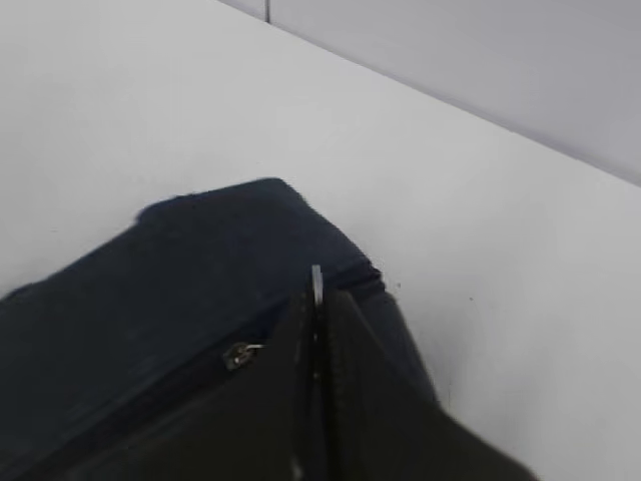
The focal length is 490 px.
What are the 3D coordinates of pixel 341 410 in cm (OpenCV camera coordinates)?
(0.3, 2.9, 7.6)

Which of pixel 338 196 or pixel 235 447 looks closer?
pixel 235 447

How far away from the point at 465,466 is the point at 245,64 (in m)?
0.447

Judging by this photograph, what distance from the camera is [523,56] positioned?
378mm

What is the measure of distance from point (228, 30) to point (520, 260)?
1.127 ft

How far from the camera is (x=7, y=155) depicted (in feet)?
1.318

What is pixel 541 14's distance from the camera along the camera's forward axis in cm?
34.7

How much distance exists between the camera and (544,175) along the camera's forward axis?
1.295 ft

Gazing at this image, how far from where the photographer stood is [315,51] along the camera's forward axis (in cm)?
46.9

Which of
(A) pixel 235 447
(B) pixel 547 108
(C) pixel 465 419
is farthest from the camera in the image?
(B) pixel 547 108

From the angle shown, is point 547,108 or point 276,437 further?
point 547,108

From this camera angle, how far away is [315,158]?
0.402 meters

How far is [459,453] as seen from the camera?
6.1cm

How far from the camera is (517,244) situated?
362 mm

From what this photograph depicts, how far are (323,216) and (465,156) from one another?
0.468 ft

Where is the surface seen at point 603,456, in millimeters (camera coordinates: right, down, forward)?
(164, 137, 288)

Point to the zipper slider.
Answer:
[238,353]

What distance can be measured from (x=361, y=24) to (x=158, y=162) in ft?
0.707
